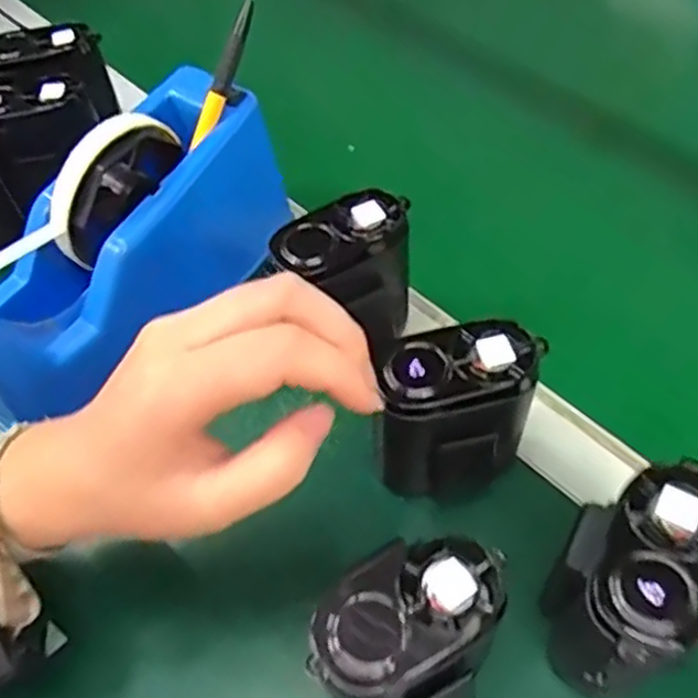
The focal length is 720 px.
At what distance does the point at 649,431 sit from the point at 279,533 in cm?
97.0

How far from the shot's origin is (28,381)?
347 millimetres

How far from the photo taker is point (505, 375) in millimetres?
289

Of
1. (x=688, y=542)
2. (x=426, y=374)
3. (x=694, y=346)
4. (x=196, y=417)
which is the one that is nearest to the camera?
(x=196, y=417)

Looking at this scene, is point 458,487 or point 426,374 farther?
point 458,487

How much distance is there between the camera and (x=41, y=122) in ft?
1.38

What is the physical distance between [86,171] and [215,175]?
0.07 metres

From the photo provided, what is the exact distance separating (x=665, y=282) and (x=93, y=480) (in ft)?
3.65

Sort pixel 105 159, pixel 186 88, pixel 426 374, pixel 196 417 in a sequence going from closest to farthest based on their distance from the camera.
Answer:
pixel 196 417, pixel 426 374, pixel 105 159, pixel 186 88

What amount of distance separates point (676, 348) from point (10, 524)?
1105 millimetres

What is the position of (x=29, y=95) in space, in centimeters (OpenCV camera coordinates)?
(-18.4, -14.6, 41.9)

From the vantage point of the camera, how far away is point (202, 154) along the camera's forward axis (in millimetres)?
369

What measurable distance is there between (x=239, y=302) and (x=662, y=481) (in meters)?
0.16

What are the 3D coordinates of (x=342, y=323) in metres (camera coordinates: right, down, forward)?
(-0.002, -0.008, 0.233)

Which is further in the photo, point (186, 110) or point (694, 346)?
point (694, 346)

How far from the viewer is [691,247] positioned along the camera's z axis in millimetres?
1155

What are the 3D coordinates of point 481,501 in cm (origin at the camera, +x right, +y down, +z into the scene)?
(6.3, 7.3, 34.6)

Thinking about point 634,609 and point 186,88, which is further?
point 186,88

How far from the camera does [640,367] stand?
1.19 m

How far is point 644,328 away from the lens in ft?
3.87

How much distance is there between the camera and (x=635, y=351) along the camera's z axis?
1186mm

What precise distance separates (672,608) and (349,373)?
4.99 inches

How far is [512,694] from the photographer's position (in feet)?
1.02
